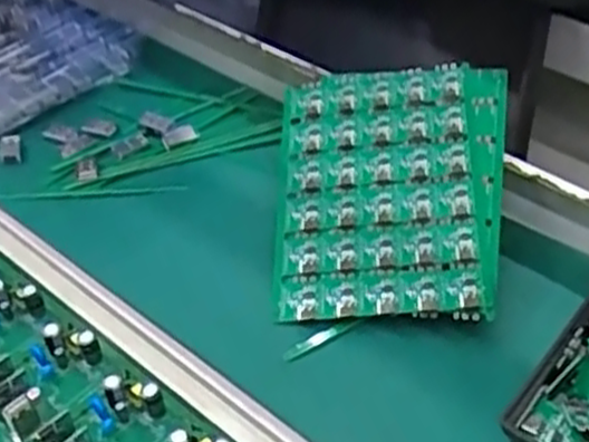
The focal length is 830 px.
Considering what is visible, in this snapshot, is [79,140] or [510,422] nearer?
[510,422]

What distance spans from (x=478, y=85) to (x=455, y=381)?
17.9 cm

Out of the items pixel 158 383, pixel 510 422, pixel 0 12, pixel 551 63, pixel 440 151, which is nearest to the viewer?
pixel 510 422

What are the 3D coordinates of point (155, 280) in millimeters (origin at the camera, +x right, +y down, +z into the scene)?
(-87, 38, 525)

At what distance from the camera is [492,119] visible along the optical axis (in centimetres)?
48.4

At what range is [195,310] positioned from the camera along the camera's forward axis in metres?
0.526

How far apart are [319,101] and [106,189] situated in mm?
157

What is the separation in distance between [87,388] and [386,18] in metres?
0.394

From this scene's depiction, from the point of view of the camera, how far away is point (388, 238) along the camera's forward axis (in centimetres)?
46.2

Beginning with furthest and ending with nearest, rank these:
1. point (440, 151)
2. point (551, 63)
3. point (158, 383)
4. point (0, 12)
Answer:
point (0, 12), point (551, 63), point (440, 151), point (158, 383)

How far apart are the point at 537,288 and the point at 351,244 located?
4.08 inches

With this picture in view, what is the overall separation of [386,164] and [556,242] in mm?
106

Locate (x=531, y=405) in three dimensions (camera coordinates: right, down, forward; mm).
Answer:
(104, 81, 367)

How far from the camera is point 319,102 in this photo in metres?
0.535

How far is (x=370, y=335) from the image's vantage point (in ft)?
1.433

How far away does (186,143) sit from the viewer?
582 mm

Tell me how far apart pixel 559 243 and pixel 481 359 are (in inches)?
3.25

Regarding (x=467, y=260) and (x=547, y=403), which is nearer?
(x=547, y=403)

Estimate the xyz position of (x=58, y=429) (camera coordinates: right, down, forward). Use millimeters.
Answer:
(-113, 100, 400)

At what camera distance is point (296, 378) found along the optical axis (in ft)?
1.424

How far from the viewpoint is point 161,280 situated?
1.720ft

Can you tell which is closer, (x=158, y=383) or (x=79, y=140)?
(x=158, y=383)

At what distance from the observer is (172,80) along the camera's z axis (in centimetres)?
63.9
